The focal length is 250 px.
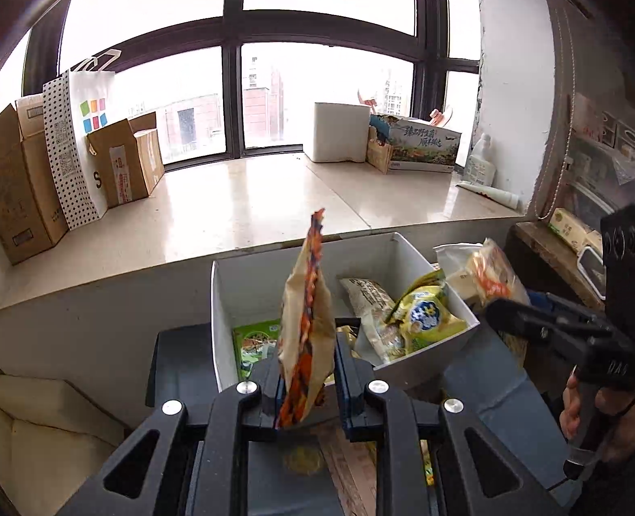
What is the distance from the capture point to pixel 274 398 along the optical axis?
0.071 meters

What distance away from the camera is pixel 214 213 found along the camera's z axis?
415 mm

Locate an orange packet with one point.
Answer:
(304,317)

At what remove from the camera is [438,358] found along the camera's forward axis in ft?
0.824

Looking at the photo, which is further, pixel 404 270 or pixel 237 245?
pixel 404 270

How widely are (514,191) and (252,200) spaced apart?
72.8 cm

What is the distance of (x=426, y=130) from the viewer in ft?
2.057

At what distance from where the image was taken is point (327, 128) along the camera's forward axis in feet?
2.045

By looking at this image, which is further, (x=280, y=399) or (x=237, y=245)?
(x=237, y=245)

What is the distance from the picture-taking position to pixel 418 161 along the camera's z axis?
0.688m

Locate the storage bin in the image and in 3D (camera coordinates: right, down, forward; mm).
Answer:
(398, 254), at (134, -7, 398)

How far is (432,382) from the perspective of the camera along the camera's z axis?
0.304m

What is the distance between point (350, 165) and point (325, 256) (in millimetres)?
411

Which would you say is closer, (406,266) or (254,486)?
(254,486)

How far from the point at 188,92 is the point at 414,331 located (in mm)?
871

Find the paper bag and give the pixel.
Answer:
[80, 144]

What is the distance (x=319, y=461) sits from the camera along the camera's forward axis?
21.5cm

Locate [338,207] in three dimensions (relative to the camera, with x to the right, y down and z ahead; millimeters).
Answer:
(38, -90, 441)

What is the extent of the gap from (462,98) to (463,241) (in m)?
0.637

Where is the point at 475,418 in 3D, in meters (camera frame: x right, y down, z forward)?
(0.050, 0.049, 0.054)
